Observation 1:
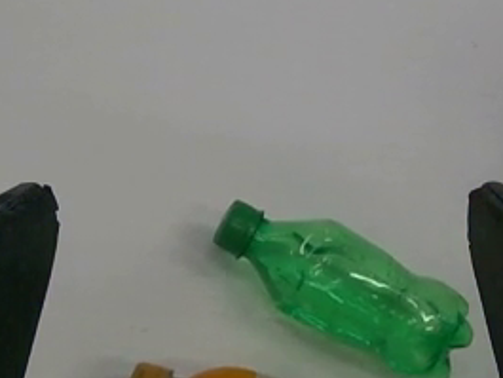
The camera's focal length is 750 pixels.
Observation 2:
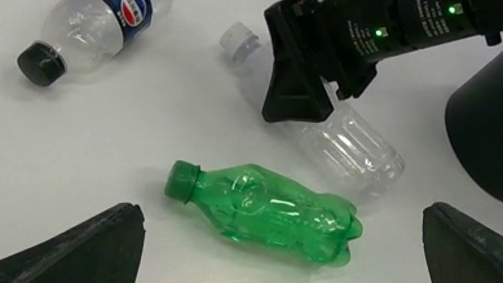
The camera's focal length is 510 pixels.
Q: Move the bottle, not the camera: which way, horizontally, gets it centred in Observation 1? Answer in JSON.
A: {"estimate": "left"}
